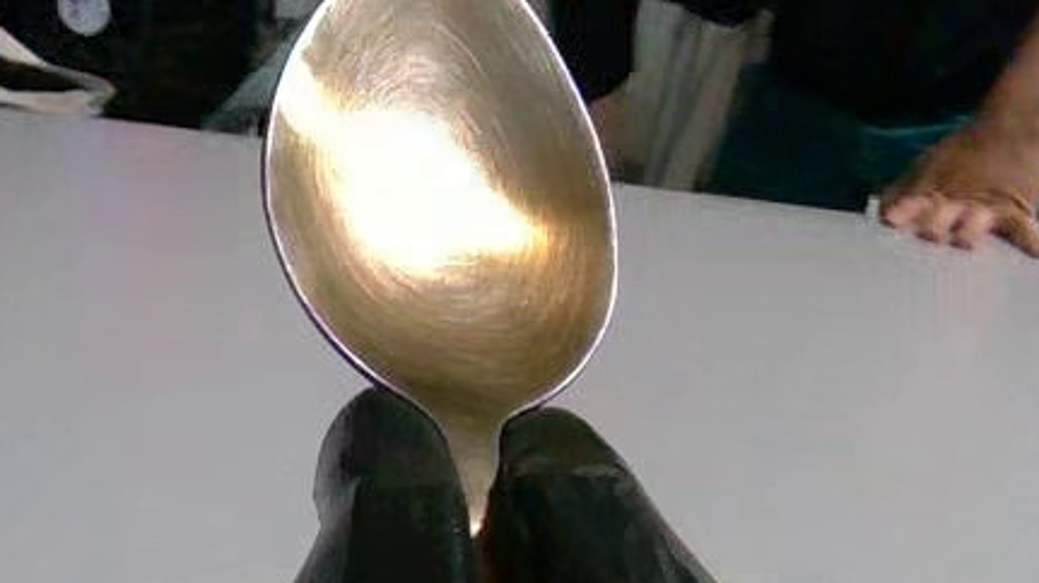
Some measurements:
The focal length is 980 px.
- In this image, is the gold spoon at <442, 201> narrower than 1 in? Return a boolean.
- False
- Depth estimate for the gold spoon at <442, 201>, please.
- 123 mm
